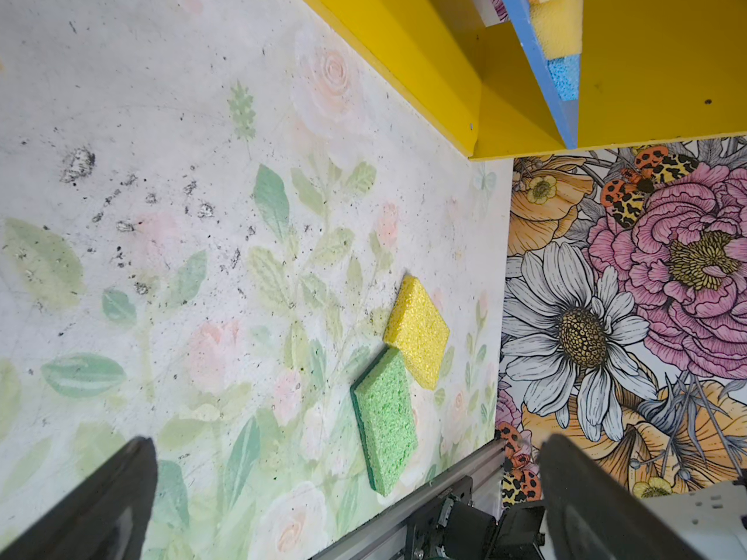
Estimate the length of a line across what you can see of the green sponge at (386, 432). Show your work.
Real size ≈ 12.0 cm
Edge pixels: (375, 363), (395, 482)
Size in the image = √((395 − 375)² + (482 − 363)²) = 121 px
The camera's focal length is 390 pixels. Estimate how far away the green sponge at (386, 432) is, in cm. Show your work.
Distance from the camera = focal length × real size ÷ size in the image = 390 × 12.0 ÷ 121 = 38.7 cm
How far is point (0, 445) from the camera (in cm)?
16.7
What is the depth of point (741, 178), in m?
0.657
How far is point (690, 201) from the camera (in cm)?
69.0
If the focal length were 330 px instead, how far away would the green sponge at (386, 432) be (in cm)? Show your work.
Distance from the camera = focal length × real size ÷ size in the image = 330 × 12.0 ÷ 121 = 32.7 cm
